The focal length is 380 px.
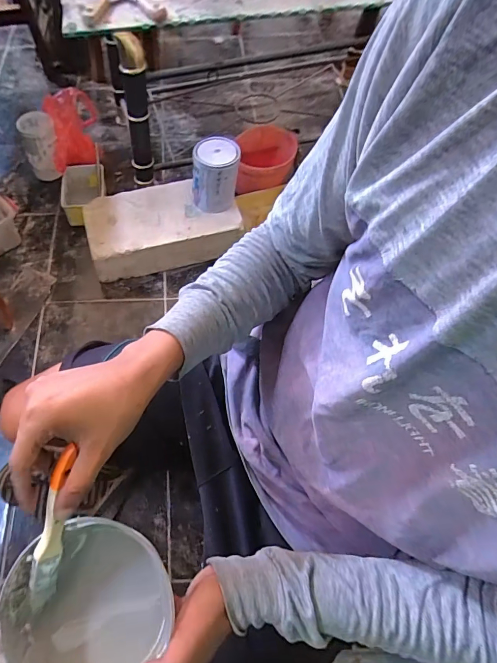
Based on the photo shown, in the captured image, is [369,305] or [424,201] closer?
[424,201]

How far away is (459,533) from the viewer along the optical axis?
1.046 ft

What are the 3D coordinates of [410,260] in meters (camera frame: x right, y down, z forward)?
(0.085, -0.039, 0.246)

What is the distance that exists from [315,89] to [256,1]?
58.6cm

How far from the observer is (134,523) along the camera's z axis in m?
0.67

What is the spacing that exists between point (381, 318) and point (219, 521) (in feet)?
1.08

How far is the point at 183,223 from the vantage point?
929 millimetres

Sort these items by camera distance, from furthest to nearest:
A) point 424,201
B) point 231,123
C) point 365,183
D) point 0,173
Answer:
point 231,123
point 0,173
point 365,183
point 424,201

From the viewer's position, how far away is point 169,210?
940 millimetres

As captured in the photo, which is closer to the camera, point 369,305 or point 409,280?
point 409,280

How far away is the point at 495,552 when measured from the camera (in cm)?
29.0

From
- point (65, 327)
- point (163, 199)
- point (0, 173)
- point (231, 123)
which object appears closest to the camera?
point (65, 327)

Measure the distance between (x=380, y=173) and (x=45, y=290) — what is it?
0.86 metres

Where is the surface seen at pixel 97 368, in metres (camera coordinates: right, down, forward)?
(-0.132, 0.032, 0.305)

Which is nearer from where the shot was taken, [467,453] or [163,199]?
[467,453]

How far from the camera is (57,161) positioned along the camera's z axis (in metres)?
1.00

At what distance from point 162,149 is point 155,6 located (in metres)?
0.43

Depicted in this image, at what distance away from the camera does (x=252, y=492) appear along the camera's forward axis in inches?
18.62

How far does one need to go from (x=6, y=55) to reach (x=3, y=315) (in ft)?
3.86

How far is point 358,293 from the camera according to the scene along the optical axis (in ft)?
0.95

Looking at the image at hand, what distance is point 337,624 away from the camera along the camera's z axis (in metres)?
0.32

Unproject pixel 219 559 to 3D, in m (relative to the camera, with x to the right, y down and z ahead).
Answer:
(-0.033, 0.225, 0.364)

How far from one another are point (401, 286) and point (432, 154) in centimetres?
7.0
